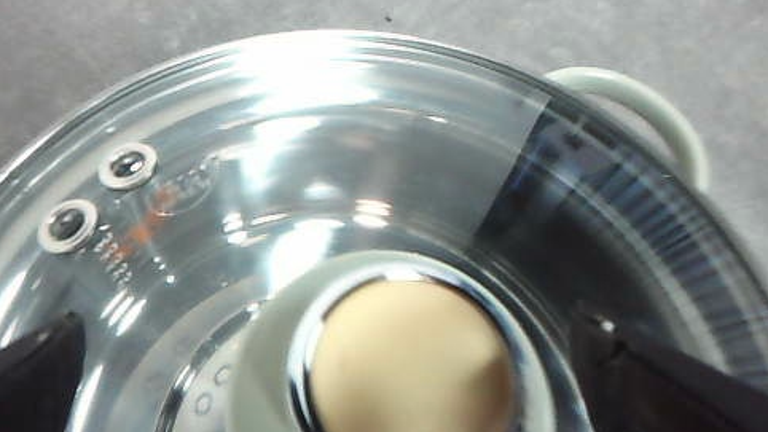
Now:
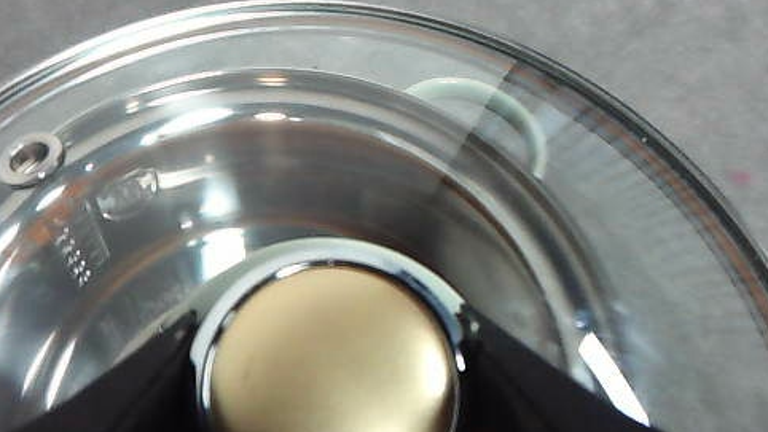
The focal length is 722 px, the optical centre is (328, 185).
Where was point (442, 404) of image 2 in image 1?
moved
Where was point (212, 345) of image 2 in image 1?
moved
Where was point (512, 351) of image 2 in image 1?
on the gripper
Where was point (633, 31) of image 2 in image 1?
[756, 5]
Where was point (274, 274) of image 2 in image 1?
moved
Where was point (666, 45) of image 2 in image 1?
out of view
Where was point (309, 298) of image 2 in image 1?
moved
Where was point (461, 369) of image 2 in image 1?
moved
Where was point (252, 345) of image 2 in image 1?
moved
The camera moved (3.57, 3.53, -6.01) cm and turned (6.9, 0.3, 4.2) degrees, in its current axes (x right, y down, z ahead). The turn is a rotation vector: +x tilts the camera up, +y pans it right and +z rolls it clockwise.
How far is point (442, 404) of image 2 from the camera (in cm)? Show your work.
Same point in image 1: it moved, so can't triangulate
Depth by eye ≈ 10.4 cm
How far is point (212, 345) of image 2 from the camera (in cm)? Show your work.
Same point in image 1: it moved, so can't triangulate
Depth by eye ≈ 10.9 cm
